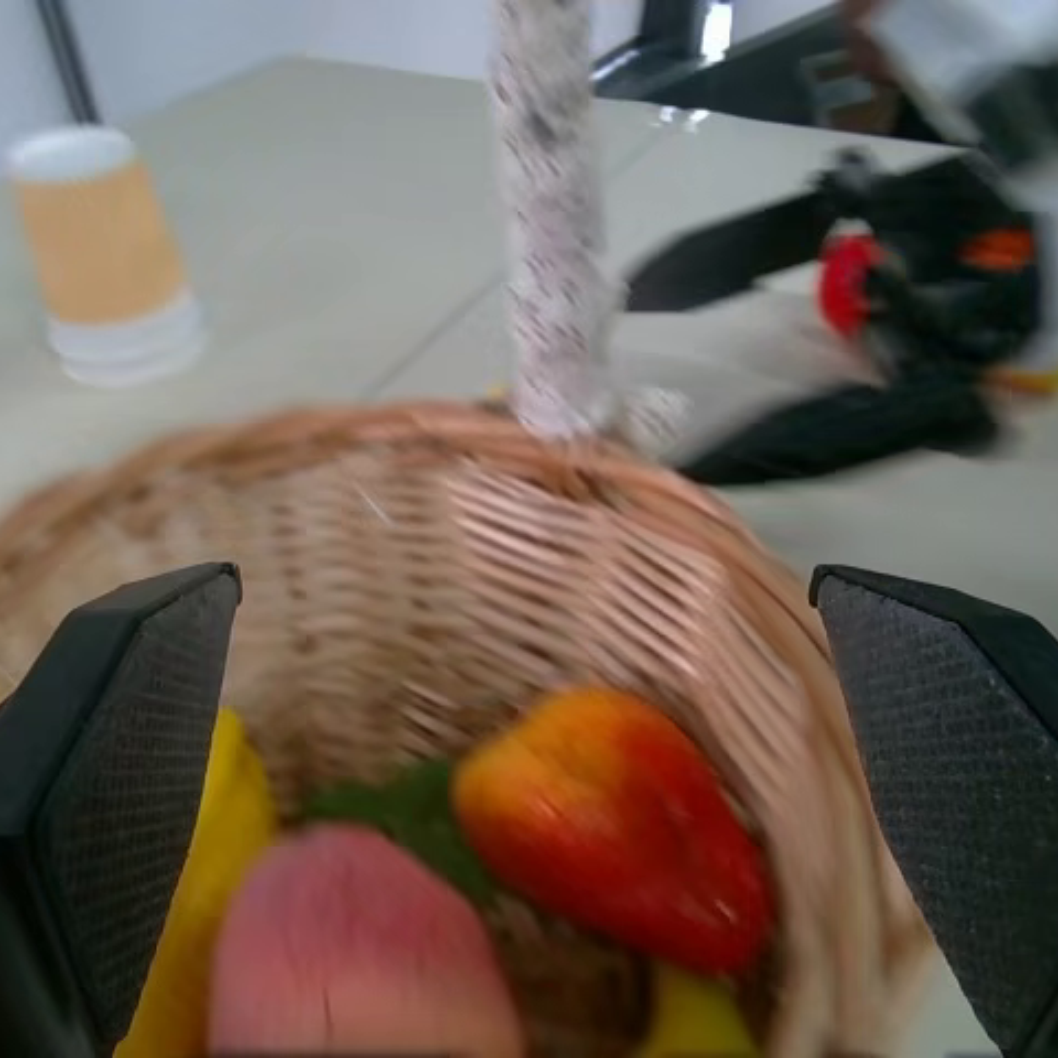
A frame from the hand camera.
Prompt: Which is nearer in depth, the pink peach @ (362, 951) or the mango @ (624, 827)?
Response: pink peach

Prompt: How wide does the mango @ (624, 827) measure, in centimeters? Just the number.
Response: 4.7

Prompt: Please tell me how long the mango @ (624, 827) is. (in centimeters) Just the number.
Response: 6.7

